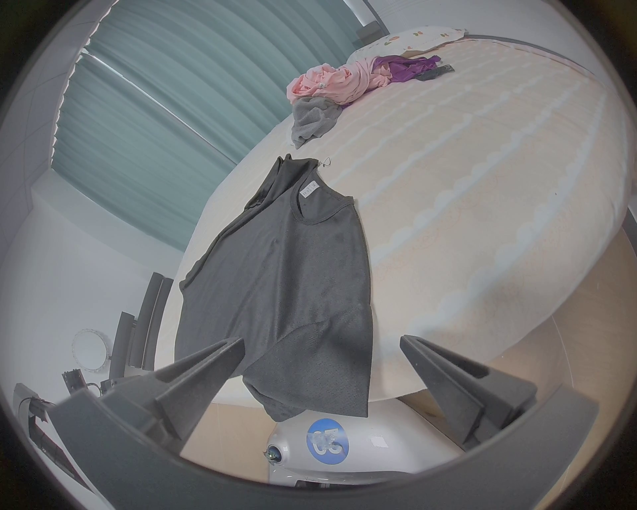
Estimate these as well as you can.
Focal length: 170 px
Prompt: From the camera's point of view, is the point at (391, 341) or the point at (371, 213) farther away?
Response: point at (371, 213)

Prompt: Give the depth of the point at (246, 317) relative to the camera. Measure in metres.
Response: 0.233

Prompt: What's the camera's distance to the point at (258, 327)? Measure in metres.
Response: 0.206

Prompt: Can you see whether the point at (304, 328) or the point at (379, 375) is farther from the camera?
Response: point at (304, 328)

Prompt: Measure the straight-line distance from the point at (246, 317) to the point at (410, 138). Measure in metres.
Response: 0.354

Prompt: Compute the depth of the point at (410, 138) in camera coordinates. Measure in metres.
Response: 0.200

